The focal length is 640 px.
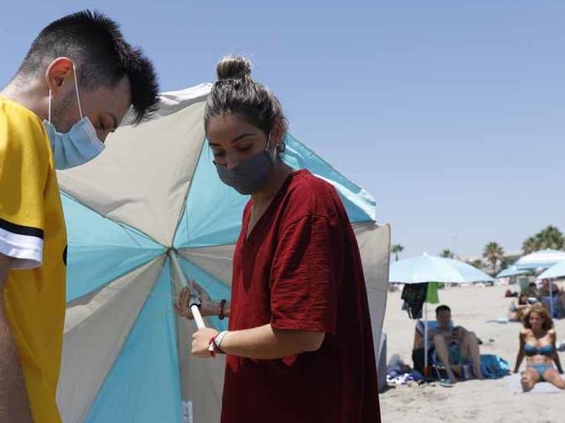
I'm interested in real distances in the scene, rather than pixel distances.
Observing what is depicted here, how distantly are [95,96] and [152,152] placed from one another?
82.7 inches

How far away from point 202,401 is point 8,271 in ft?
9.69

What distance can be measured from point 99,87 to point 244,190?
2.15ft

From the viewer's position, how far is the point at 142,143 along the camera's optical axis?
142 inches

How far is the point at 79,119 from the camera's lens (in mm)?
1565

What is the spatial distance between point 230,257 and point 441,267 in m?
8.45

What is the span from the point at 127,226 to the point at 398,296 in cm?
3689

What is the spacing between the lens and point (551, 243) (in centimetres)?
6168

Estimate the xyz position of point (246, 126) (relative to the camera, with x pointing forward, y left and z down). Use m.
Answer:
(2.01, 0.11, -0.27)

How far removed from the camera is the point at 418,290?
1203cm

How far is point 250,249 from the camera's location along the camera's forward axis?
6.47 feet

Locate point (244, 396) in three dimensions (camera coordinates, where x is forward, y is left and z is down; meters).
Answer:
(1.89, 0.11, 0.55)

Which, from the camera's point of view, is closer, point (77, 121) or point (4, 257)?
point (4, 257)

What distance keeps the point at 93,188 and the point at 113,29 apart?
207 cm

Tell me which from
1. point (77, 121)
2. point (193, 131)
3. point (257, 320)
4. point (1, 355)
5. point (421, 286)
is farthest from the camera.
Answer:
point (421, 286)

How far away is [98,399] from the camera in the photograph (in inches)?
147

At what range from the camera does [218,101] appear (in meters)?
2.03

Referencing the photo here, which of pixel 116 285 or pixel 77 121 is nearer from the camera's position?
pixel 77 121

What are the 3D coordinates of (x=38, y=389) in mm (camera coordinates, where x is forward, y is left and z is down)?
(1204, 466, 341)

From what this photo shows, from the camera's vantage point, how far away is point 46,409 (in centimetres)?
121

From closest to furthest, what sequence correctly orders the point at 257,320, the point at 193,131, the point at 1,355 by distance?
the point at 1,355, the point at 257,320, the point at 193,131

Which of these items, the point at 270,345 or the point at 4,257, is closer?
the point at 4,257

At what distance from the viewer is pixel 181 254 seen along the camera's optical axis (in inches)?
147
